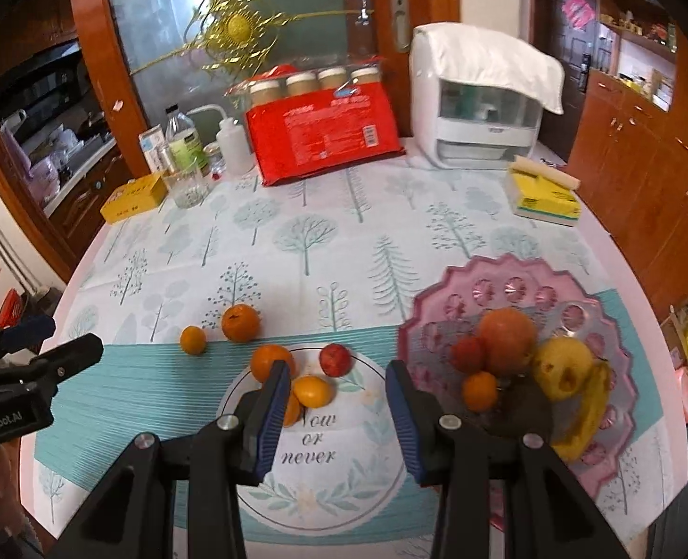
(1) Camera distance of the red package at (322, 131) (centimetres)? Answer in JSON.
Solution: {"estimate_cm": 48.1}
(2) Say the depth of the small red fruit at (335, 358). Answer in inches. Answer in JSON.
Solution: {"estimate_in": 10.8}
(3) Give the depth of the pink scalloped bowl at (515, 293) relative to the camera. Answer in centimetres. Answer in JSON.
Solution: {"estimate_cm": 28.7}
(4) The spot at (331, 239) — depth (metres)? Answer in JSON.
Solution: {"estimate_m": 0.420}
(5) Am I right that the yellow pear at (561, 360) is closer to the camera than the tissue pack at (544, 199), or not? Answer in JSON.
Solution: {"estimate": true}
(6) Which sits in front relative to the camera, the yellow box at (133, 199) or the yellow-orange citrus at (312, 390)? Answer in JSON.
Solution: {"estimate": "yellow-orange citrus"}
